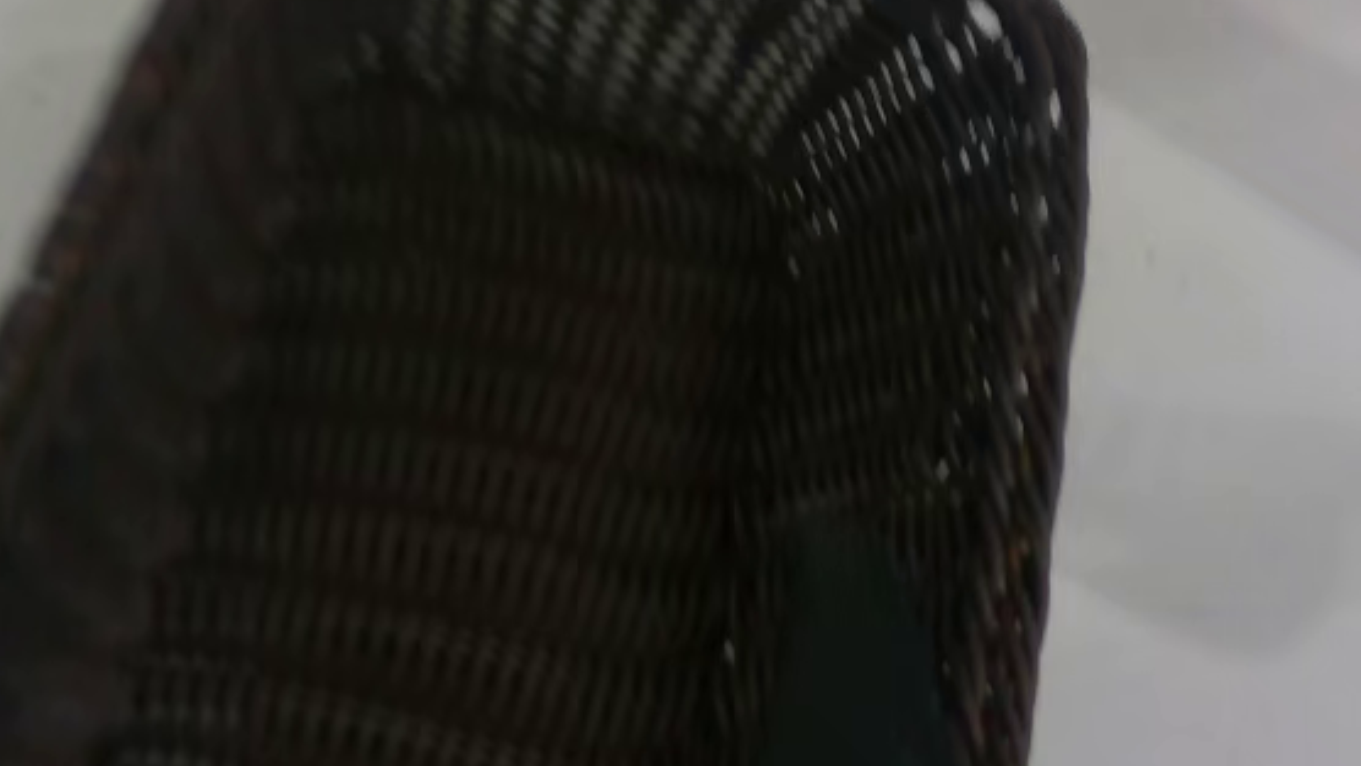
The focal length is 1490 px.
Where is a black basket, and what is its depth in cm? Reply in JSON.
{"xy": [481, 424], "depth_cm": 38.7}
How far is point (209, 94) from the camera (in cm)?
31.6
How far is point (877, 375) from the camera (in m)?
0.361
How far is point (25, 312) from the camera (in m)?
0.273
